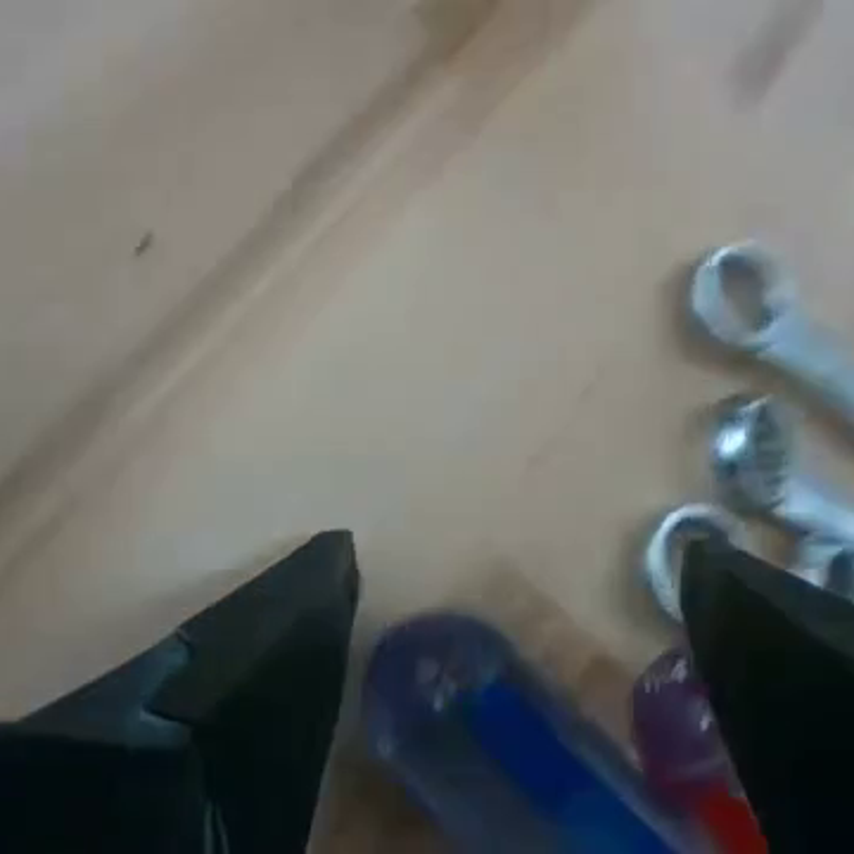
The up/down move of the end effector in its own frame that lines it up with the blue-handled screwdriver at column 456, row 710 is 1.2 centimeters down.
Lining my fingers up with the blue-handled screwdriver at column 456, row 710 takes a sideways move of 0.9 centimeters to the left.
